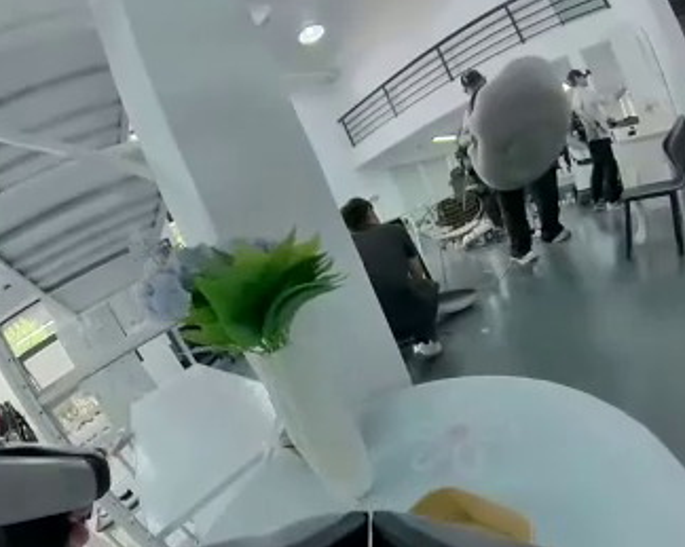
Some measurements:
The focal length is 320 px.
Prompt: Depth estimate for the spot at (227,425), please. Round it.
Response: About 0.99 metres

Prompt: Which of the spot at (91,395) and the spot at (449,427) is at the front, depth-wise?
Response: The spot at (449,427)

Prompt: please estimate depth for the spot at (104,203)
Round it.
Response: About 0.88 metres

